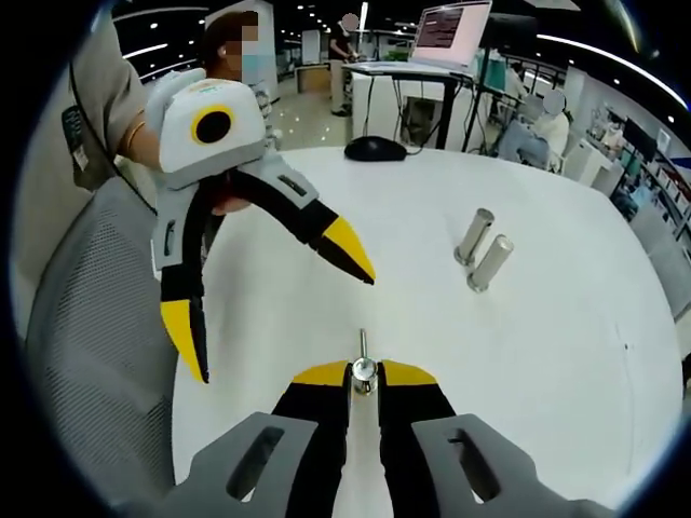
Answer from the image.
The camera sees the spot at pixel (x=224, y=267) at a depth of 9in.
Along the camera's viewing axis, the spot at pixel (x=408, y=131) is 85in out.
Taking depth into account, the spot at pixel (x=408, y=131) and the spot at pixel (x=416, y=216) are 94in apart.
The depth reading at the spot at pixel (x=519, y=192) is 13in.
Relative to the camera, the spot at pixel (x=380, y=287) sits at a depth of 8in.
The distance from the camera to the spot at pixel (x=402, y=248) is 10in.
